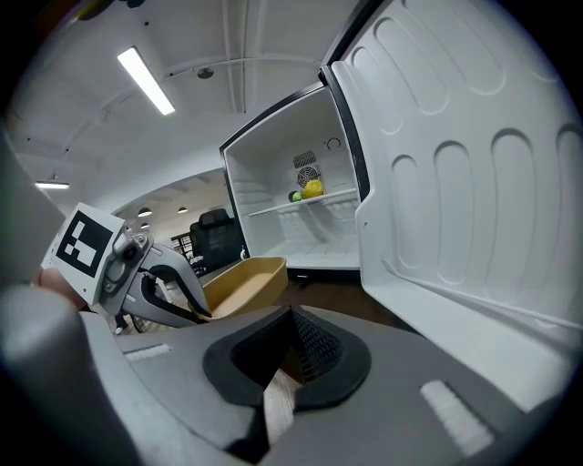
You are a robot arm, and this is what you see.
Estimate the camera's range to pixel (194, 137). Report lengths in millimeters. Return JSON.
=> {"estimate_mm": 2374}
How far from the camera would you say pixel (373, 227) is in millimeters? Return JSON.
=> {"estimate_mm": 178}
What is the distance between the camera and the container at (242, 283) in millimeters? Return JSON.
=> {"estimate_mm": 246}
